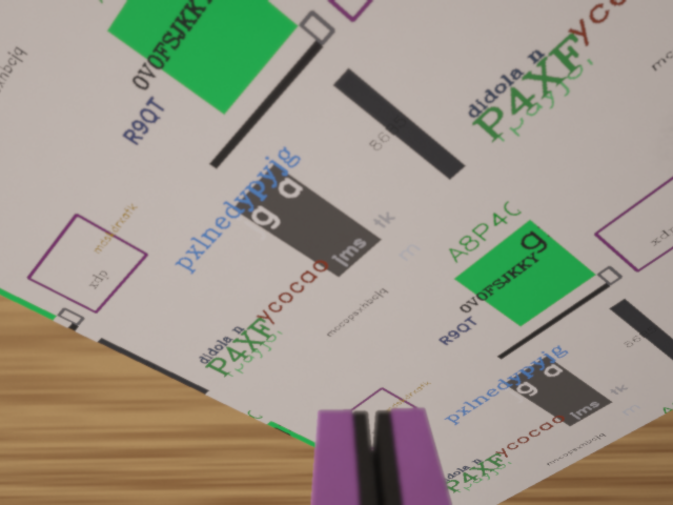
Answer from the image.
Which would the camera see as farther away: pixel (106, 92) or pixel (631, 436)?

pixel (631, 436)

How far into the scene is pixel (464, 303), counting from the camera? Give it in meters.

0.19

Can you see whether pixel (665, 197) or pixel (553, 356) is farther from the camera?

pixel (553, 356)

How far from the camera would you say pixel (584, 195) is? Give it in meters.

0.17

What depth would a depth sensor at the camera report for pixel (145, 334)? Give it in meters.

0.19

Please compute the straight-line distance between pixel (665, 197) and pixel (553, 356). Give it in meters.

0.06

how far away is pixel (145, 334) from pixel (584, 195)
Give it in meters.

0.13

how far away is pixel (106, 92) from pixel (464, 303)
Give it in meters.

0.11

